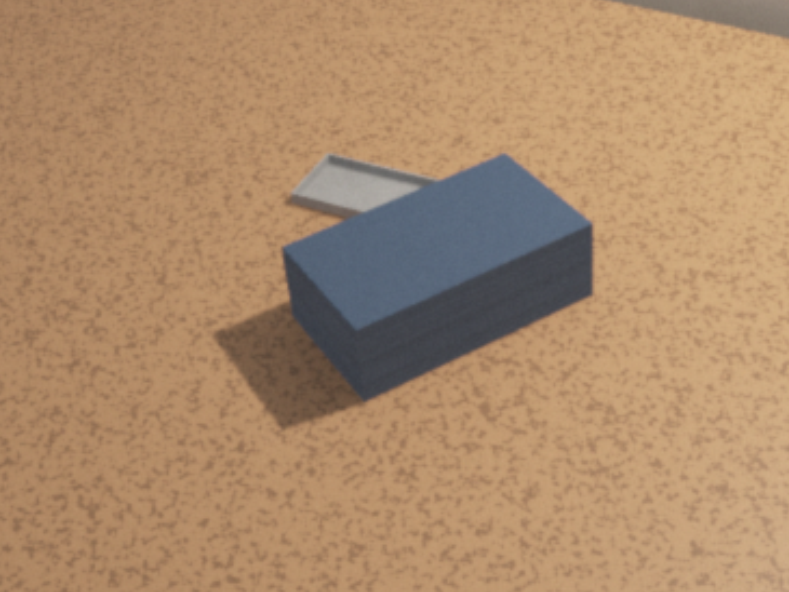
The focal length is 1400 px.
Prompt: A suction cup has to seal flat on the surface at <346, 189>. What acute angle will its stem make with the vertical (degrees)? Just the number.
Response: 0

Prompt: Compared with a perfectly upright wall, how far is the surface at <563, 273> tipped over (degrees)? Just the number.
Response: 0

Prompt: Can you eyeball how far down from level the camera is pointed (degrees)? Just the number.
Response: 41

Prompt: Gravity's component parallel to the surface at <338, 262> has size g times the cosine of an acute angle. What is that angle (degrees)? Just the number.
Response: 90

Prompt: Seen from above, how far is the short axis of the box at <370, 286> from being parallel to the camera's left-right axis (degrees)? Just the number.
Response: 63

